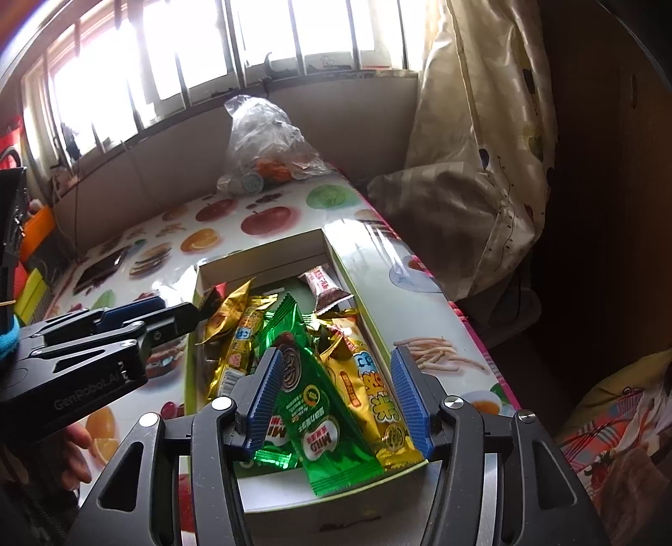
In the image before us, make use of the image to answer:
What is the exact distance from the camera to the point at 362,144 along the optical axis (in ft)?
1.909

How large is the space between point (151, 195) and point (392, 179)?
61.3 centimetres

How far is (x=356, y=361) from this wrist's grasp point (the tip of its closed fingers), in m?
0.041

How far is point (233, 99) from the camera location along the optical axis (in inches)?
14.31

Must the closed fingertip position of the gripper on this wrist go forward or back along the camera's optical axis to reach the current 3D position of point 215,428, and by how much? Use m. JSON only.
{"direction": "back", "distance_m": 0.067}

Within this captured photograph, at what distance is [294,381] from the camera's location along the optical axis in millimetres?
150

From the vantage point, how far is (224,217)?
419 millimetres

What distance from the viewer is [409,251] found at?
11.38 inches

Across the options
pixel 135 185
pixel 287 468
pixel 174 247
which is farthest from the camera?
pixel 135 185

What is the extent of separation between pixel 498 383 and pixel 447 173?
46.2 centimetres

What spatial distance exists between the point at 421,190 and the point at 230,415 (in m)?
0.561

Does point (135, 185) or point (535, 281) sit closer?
point (135, 185)

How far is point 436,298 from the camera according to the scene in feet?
0.748

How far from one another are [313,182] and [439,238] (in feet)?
0.950

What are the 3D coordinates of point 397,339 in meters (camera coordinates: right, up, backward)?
(0.051, -0.044, -0.202)

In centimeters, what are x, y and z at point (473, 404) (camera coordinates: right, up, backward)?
(10.0, -8.5, -15.2)

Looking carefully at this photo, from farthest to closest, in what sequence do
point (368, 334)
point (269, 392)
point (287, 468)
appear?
point (368, 334)
point (287, 468)
point (269, 392)

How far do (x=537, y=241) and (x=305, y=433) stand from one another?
0.696 m

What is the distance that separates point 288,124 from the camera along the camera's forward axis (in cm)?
38.1

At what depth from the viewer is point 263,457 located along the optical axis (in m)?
0.141

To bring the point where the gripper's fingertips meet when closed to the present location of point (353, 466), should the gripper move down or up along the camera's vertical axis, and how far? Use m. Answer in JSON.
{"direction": "down", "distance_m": 0.062}

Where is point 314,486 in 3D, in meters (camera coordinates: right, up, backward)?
(-0.013, -0.123, -0.123)

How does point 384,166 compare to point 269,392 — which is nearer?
point 269,392

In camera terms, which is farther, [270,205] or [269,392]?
[270,205]

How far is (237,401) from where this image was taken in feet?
0.259

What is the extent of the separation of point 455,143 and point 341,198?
37.0cm

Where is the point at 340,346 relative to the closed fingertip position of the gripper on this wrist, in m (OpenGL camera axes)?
(0.003, -0.001, -0.030)
